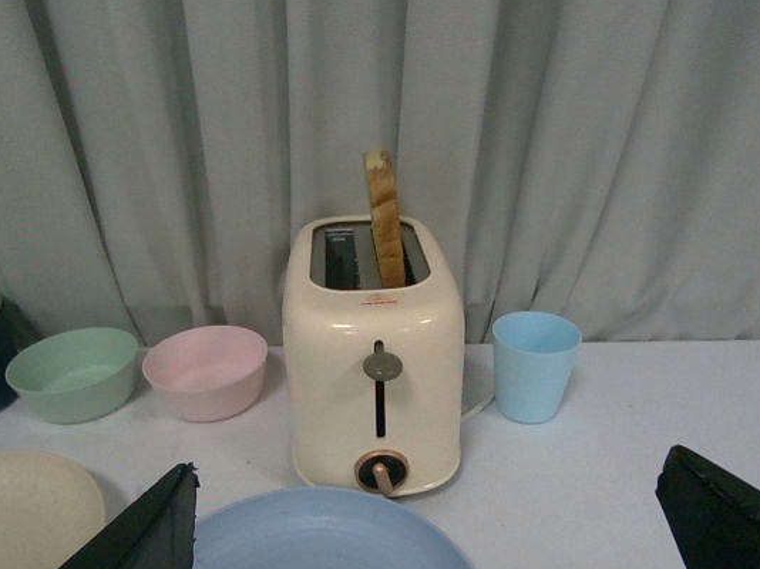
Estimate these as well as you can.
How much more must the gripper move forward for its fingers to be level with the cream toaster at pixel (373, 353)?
9.1 inches
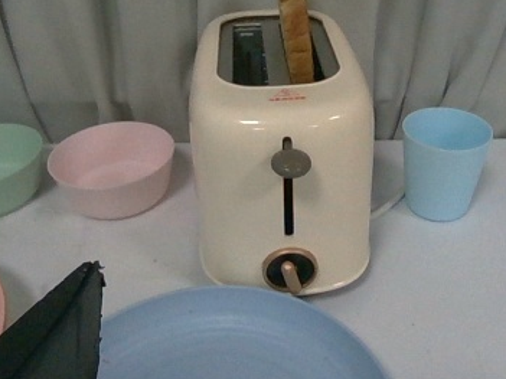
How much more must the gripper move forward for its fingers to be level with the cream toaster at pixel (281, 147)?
9.3 inches
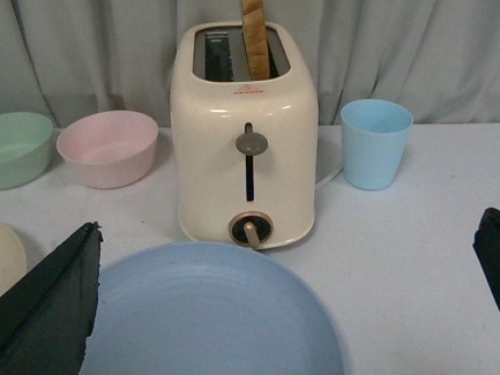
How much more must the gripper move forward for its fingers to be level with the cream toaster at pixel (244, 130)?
9.3 inches
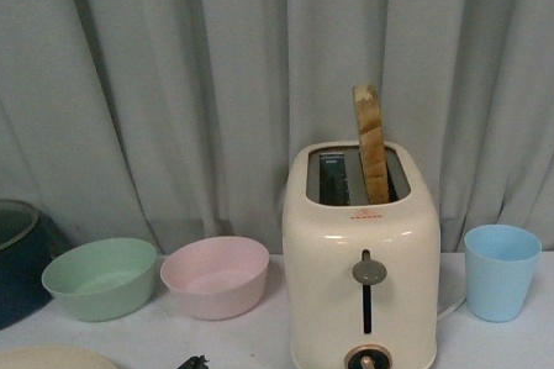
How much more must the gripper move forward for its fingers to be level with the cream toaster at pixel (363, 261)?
9.0 inches
